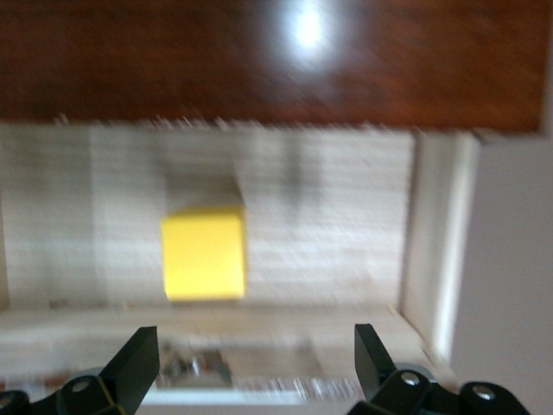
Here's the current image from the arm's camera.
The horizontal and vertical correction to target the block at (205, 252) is 3.1 cm to the left and 3.1 cm up.
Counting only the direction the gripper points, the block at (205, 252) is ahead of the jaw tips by 3.1 cm.
